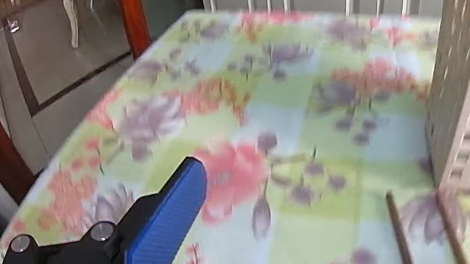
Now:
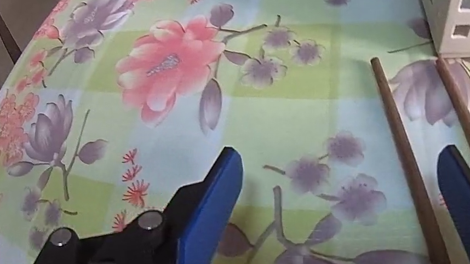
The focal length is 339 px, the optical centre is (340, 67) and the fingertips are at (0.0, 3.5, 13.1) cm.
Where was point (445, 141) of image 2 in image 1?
[437, 254]
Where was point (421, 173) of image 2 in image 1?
out of view
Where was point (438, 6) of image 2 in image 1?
[440, 155]
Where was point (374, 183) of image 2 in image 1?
out of view
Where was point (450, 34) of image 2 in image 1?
[447, 177]
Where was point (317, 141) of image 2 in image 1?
[343, 251]
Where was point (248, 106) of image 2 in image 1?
[292, 221]
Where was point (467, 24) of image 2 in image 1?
[460, 171]
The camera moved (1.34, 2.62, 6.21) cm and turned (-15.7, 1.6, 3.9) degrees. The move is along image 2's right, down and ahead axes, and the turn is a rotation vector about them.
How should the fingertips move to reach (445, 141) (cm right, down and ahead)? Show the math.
In image 1: (437, 254)
Lens distortion: too large to triangulate
Depth ≈ 15.4 cm
Right of the camera ≈ 5.0 cm
Down from the camera ≈ 3.5 cm
Offset = (right, down, depth) - fingertips = (5.0, 3.5, 15.4) - (0.0, 3.5, 13.1) = (5.0, 0.0, 2.3) cm
Would the fingertips close on that exact spot? no
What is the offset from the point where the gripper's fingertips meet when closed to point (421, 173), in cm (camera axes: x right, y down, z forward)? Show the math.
In image 1: out of view, so can't triangulate
Depth ≈ 14.4 cm
Right of the camera ≈ 3.6 cm
Down from the camera ≈ 4.7 cm
Offset = (right, down, depth) - fingertips = (3.6, 4.7, 14.4) - (0.0, 3.5, 13.1) = (3.6, 1.2, 1.3) cm
Would the fingertips close on that exact spot? maybe
